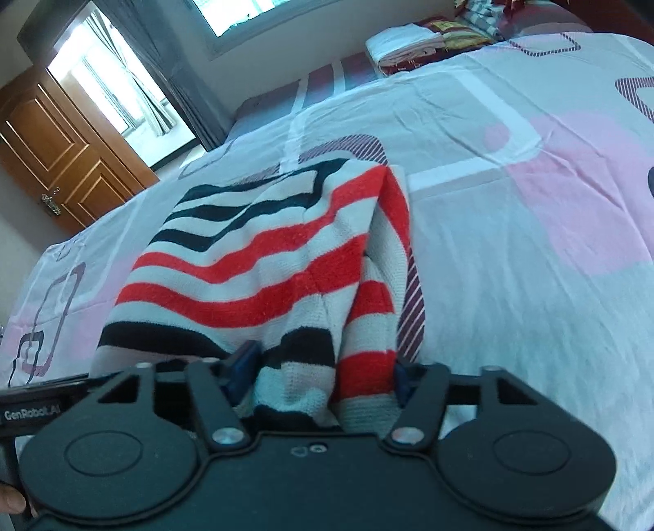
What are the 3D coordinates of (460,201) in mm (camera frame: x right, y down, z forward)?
(96, -56, 190)

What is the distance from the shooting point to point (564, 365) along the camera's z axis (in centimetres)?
11.0

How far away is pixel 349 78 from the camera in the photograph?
1.189 m

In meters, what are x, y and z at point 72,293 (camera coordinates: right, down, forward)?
(-0.482, 0.022, 0.438)

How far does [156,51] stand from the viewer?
1.159 meters

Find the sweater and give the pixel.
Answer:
[266, 266]

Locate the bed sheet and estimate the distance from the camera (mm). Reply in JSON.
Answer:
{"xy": [531, 245], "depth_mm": 150}

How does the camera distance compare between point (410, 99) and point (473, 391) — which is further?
point (410, 99)

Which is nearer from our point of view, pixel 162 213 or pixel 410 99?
pixel 410 99

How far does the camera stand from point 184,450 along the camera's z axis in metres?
0.050

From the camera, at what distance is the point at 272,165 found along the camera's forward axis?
0.332 meters

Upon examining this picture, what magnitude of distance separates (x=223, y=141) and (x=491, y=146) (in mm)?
1799

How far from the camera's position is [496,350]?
0.132m

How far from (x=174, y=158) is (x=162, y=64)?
2.097 metres

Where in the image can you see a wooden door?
(57, 155)

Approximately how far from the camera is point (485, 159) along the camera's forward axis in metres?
0.199

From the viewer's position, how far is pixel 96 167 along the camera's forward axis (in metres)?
1.644

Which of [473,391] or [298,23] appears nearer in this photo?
[473,391]

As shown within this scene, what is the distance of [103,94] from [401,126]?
4344mm

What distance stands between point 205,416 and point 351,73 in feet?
5.143
